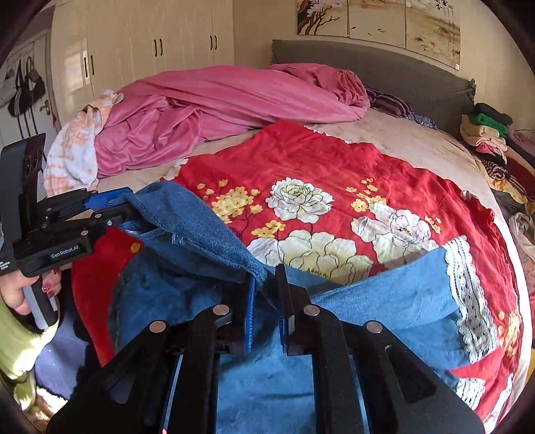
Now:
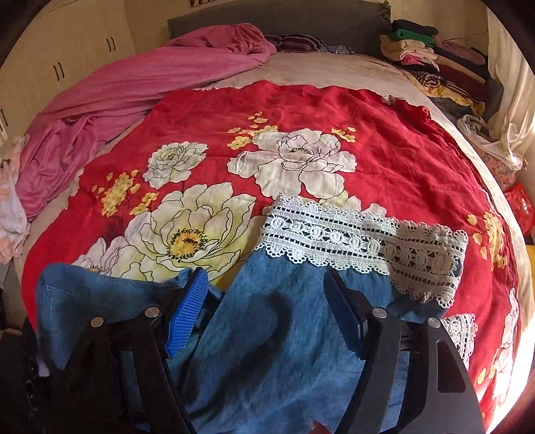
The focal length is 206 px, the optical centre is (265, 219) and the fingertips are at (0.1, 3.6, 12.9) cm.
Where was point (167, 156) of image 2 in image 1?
[293, 191]
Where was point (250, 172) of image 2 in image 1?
[369, 238]
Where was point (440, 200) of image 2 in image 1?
[486, 296]
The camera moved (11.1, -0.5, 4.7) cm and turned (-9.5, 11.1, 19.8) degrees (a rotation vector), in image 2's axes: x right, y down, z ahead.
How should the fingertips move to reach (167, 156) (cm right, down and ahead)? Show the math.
Match in image 1: (293, 191)
Lens distortion: too large to triangulate
Depth by eye ≈ 29.5 cm
Right of the camera ≈ -15.9 cm
Down from the camera ≈ -10.2 cm
Offset = (right, down, depth) - fingertips = (-15.9, -10.2, 29.5) - (0.1, 3.6, 12.9) = (-16.0, -13.8, 16.6) cm
Would the fingertips close on that exact spot? no
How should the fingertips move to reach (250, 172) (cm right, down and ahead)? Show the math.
Match in image 1: (369, 238)
Lens distortion: too large to triangulate
Depth by eye ≈ 25.2 cm
Right of the camera ≈ -1.8 cm
Down from the camera ≈ -5.9 cm
Offset = (right, down, depth) - fingertips = (-1.8, -5.9, 25.2) - (0.1, 3.6, 12.9) = (-1.9, -9.5, 12.3) cm
Would the fingertips close on that exact spot? no
